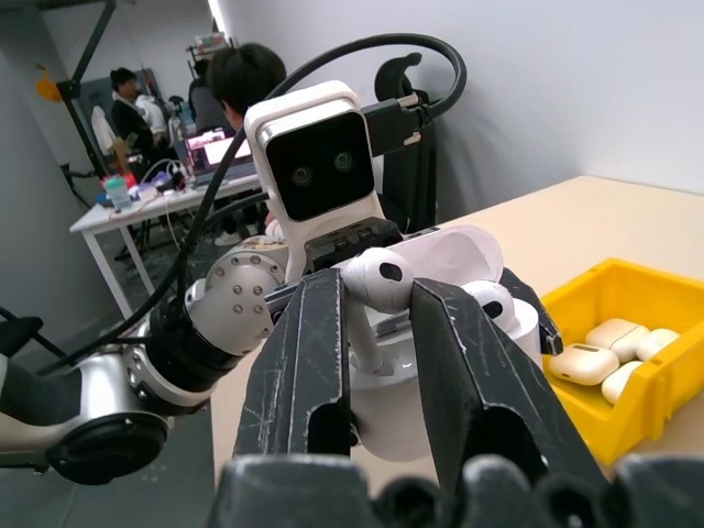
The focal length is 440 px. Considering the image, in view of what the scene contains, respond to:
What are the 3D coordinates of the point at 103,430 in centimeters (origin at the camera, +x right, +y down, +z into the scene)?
(-14.4, 9.9, 25.4)

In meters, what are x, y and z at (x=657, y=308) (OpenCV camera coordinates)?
(0.273, 0.040, 0.377)

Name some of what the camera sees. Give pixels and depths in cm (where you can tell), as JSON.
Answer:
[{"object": "earbuds", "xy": [375, 275], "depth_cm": 9.7}, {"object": "desk", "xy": [132, 210]}]

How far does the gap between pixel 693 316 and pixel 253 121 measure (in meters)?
0.390

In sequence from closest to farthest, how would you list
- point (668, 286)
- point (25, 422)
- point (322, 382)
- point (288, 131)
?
point (322, 382), point (288, 131), point (25, 422), point (668, 286)

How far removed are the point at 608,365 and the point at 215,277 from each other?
31.7 centimetres

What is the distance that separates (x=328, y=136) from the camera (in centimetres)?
16.9

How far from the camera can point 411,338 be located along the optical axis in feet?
0.408

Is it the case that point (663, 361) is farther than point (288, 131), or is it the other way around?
point (663, 361)

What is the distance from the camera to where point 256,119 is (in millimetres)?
167

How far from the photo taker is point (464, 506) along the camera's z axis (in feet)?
0.162

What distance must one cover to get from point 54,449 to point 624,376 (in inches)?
15.63

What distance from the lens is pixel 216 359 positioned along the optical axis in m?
0.272

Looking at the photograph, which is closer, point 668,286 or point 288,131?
point 288,131

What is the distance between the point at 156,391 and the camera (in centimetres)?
27.0

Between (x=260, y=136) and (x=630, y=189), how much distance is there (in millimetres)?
822

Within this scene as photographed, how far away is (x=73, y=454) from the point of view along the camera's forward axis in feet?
0.829

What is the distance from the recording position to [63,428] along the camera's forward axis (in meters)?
0.252
